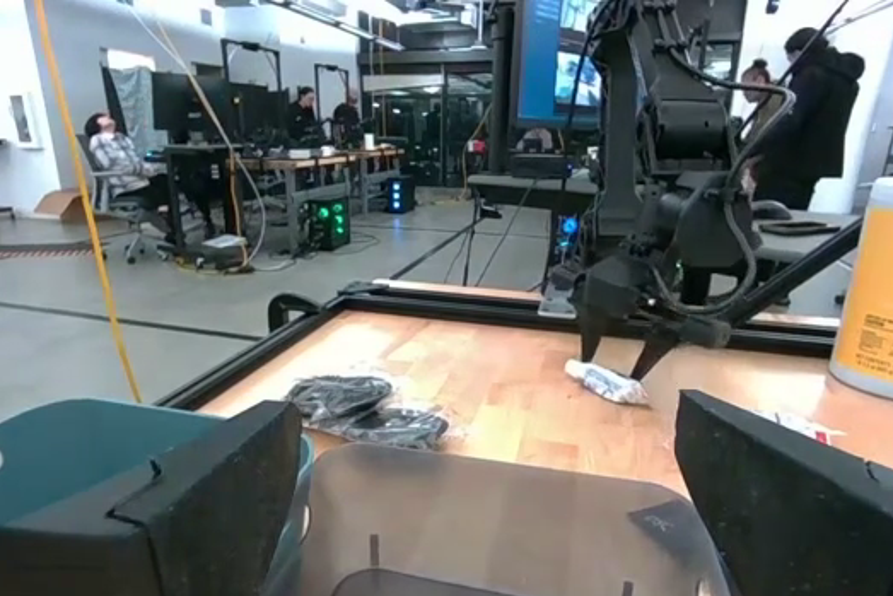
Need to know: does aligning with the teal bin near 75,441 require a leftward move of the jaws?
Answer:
Yes
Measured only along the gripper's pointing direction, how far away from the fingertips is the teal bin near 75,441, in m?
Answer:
About 0.213 metres
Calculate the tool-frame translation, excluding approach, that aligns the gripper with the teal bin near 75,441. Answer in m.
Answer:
Left: 0.247 metres; down: 0.147 metres
